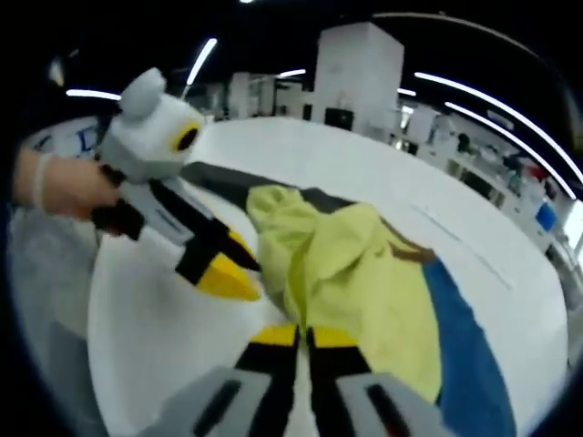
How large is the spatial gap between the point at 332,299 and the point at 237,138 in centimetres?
78.5

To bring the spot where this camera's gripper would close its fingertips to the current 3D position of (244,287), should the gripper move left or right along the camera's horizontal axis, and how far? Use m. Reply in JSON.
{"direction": "left", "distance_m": 0.050}

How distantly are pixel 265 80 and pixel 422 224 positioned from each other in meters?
5.963

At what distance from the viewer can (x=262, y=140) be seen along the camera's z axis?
2.231 feet

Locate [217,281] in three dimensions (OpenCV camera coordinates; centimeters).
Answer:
(-5.6, 3.2, 11.9)

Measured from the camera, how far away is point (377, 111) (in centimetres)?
204.3

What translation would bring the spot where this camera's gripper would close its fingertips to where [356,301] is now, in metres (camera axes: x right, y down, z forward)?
(0.034, -0.002, 0.013)

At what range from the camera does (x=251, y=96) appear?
4331 millimetres

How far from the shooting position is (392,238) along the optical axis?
0.251 metres

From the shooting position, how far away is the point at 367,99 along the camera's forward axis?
6.651 ft

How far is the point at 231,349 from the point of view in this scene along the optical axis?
5.05 inches

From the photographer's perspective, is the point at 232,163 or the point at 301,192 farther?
the point at 232,163

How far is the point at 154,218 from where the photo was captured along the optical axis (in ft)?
0.329

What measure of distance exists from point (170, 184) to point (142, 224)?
0.066m

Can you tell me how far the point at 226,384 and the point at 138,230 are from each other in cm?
11.2

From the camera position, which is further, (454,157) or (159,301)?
(454,157)

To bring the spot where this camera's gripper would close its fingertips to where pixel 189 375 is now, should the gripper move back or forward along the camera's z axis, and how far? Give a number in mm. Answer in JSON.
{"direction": "back", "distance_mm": 26}

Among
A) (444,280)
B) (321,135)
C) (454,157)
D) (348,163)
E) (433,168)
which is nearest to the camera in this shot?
(444,280)

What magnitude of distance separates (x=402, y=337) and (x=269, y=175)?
37.6 centimetres

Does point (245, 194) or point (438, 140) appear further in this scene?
point (438, 140)

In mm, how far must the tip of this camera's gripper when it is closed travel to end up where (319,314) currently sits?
12

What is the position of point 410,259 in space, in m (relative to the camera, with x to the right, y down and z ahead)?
(0.145, 0.033, 0.221)

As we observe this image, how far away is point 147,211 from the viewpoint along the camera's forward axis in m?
0.097

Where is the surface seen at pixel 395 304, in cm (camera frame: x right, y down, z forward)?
(9.7, 7.1, 16.7)

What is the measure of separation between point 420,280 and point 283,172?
346 mm

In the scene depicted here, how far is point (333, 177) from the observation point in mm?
418

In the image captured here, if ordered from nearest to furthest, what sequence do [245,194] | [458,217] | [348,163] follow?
[245,194] → [458,217] → [348,163]
